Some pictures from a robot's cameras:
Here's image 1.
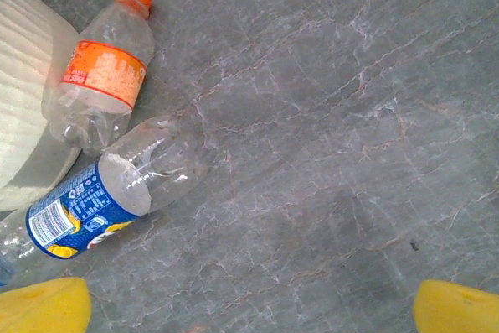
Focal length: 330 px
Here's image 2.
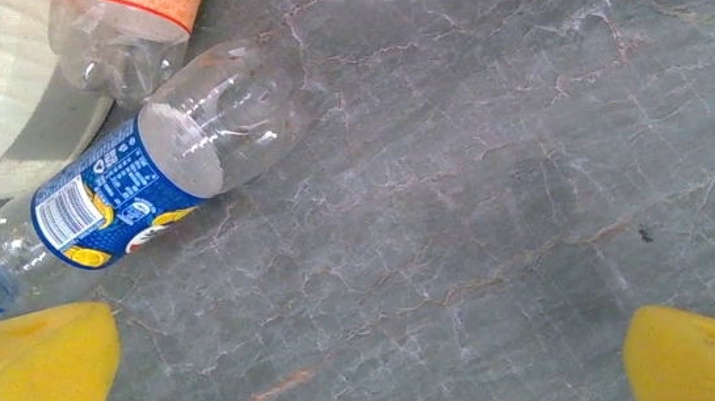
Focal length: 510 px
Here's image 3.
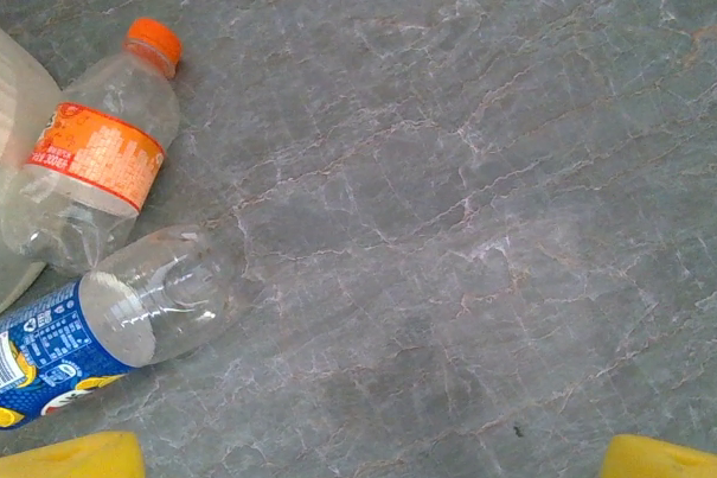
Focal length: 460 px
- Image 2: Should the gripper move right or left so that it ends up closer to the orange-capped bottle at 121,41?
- left
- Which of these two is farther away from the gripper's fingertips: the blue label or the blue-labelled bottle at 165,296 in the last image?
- the blue label
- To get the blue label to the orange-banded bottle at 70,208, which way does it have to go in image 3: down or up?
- up
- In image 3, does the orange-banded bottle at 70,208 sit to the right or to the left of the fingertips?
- left
